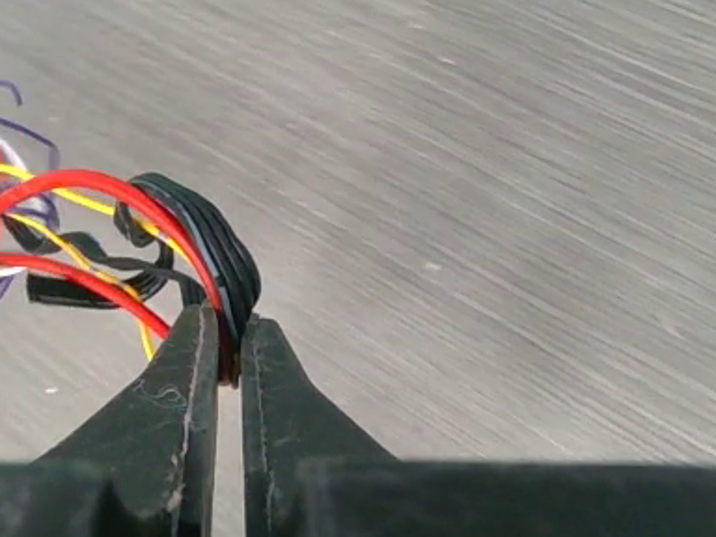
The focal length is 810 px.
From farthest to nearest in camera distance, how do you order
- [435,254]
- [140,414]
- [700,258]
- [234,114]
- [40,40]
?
1. [40,40]
2. [234,114]
3. [435,254]
4. [700,258]
5. [140,414]

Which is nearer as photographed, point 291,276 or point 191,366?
point 191,366

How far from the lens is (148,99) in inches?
15.90

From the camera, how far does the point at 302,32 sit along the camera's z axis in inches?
15.03

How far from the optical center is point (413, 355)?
1.191 ft

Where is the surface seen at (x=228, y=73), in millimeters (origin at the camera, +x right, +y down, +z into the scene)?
(-65, -96, 392)

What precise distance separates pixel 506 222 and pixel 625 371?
7.6cm

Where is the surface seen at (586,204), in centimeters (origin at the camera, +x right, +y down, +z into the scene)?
(9.2, -2.7, 34.5)

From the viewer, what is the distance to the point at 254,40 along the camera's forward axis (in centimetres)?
38.8

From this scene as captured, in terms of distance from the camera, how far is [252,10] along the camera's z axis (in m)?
0.390

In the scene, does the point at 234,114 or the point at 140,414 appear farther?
the point at 234,114

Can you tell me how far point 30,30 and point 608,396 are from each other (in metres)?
0.347

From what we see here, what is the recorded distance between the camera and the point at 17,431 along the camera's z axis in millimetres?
420

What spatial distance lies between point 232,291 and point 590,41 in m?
0.260

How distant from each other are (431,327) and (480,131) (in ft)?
0.287

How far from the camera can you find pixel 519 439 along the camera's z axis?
0.350 m

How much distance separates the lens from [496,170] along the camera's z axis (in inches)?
13.99

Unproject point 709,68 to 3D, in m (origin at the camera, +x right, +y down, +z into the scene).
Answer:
(0.136, -0.079, 0.334)

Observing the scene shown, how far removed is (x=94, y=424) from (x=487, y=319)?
0.277 metres

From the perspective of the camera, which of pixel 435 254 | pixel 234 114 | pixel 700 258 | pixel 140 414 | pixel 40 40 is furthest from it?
pixel 40 40

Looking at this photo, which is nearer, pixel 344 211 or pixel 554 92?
pixel 554 92

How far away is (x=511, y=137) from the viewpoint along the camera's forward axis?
0.354m

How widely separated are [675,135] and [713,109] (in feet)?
0.053
